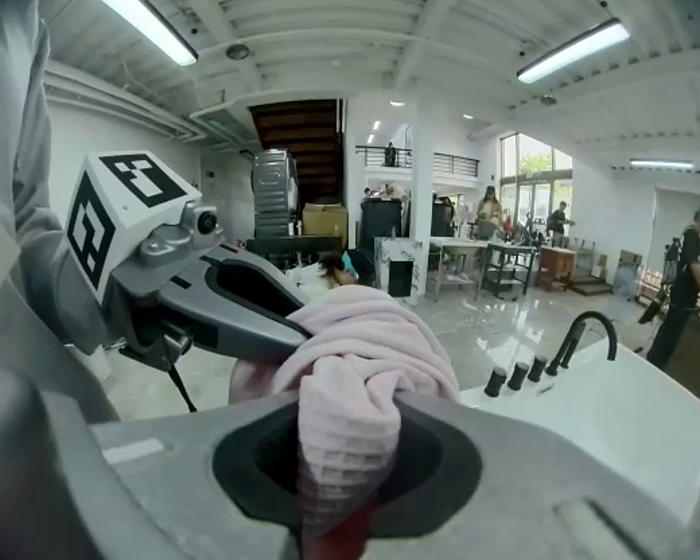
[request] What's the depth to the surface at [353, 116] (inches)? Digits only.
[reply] 90.2
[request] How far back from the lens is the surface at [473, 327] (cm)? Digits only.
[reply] 190.8
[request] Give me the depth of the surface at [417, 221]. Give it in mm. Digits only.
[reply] 2482
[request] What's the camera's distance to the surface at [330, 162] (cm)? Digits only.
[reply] 344.9
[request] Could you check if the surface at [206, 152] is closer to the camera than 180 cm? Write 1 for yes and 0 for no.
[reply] 0
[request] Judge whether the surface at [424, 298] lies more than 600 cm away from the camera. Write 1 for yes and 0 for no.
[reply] 0
